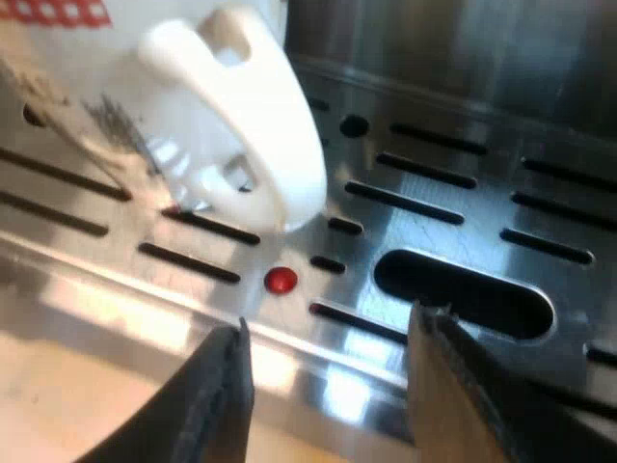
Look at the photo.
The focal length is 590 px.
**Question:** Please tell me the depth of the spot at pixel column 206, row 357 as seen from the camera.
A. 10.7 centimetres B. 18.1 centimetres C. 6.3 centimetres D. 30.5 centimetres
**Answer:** A

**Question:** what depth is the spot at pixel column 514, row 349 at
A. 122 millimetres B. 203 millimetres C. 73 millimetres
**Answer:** B

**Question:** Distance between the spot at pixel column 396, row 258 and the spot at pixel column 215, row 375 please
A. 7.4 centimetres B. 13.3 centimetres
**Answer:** B

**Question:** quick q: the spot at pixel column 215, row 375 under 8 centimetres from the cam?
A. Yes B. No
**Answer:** B

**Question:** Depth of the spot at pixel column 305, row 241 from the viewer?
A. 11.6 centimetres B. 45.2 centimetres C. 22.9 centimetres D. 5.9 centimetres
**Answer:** C

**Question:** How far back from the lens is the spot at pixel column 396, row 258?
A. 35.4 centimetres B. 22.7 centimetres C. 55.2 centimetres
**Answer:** B

